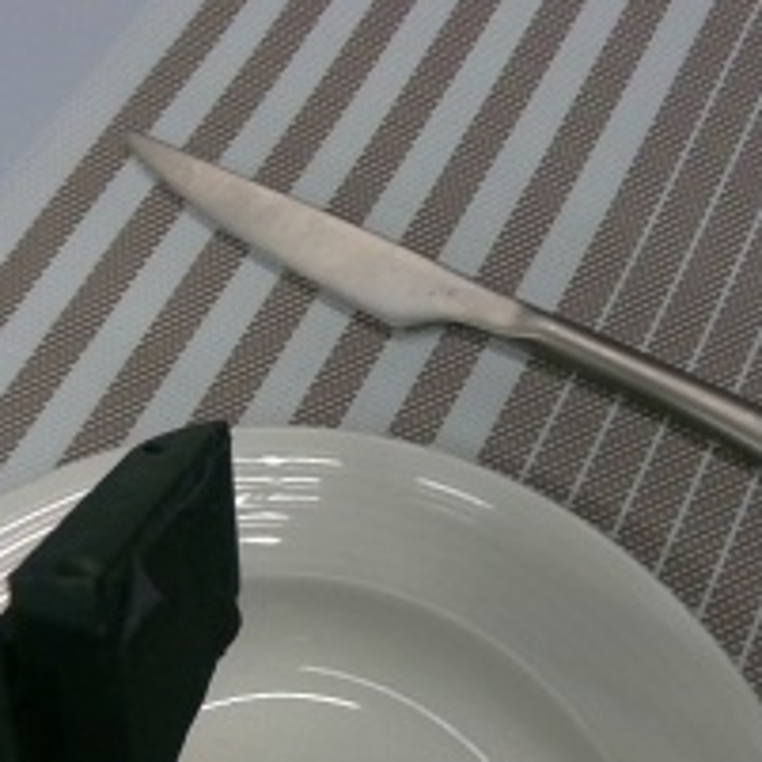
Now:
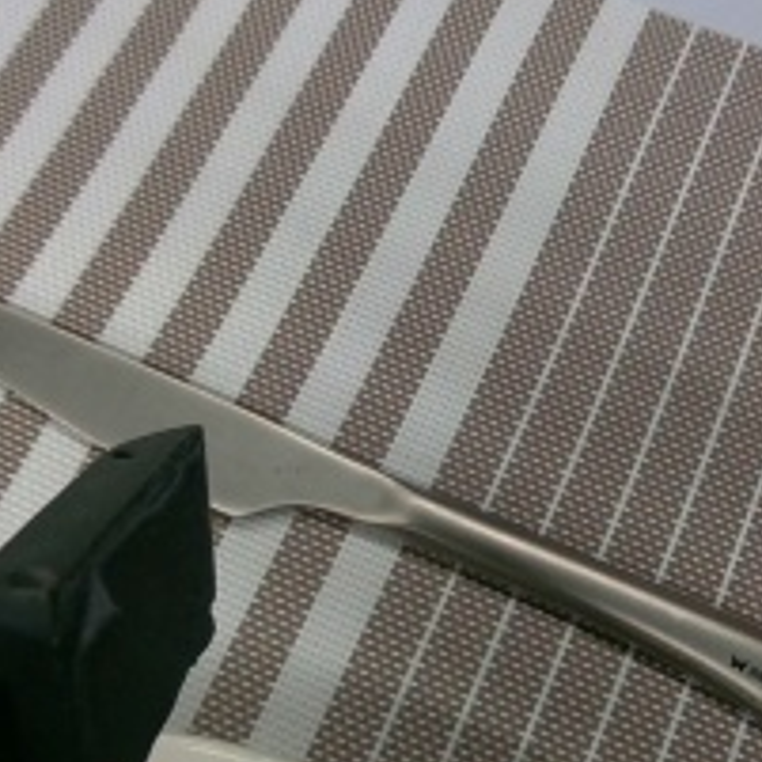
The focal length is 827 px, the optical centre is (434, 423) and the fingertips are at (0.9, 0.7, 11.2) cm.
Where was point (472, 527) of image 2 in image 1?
[586, 345]
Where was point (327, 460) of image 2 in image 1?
[471, 290]
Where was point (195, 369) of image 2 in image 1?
[365, 220]
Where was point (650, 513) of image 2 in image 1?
[727, 345]
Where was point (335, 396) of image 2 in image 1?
[476, 244]
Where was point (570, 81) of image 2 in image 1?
[668, 17]
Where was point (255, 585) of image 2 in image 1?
[411, 383]
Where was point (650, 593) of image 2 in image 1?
[729, 403]
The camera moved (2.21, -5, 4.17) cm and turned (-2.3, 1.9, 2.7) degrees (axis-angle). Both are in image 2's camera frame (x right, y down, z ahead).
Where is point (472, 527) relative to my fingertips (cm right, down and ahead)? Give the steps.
Same point in image 1: (586, 345)
Lens distortion: small
Corrected for the turn = (586, 345) rotated by (2.3, -1.9, -2.7) degrees = (554, 305)
Parallax in y = 305 - 527 = -222 px
Pixels from centre = 305 - 423 = -118 px
Depth = (focal length * move down - pixels from centre * move ahead) / parallax = (827 * (-5) - (-118) * 4.17) / (-222) = (-4135 - (-492.06)) / (-222) = -3642.94 / (-222) = 16.4 cm
Right of the camera = (x - centre x) * depth / focal length = (472 - 434) * 16.4 / 827 = 0.8 cm
Down from the camera = (y - centre y) * depth / focal length = (527 - 423) * 16.4 / 827 = 2.1 cm
From the fingertips = (right, down, depth) - fingertips = (0.8, 2.1, 16.4) - (0.9, 0.7, 11.2) = (-0.1, 1.4, 5.2) cm
Between the fingers? no
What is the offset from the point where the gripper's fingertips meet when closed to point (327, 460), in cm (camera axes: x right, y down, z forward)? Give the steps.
Same point in image 1: (471, 290)
Lens distortion: small
Corrected for the turn = (471, 290) rotated by (2.3, -1.9, -2.7) degrees = (437, 255)
Parallax in y = 255 - 460 = -205 px
Pixels from centre = 255 - 423 = -168 px
Depth = (focal length * move down - pixels from centre * move ahead) / parallax = (827 * (-5) - (-168) * 4.17) / (-205) = (-4135 - (-700.56)) / (-205) = -3434.44 / (-205) = 16.8 cm
Right of the camera = (x - centre x) * depth / focal length = (327 - 434) * 16.8 / 827 = -2.2 cm
Down from the camera = (y - centre y) * depth / focal length = (460 - 423) * 16.8 / 827 = 0.8 cm
From the fingertips = (right, down, depth) - fingertips = (-2.2, 0.8, 16.8) - (0.9, 0.7, 11.2) = (-3.1, 0.1, 5.6) cm
Between the fingers? no
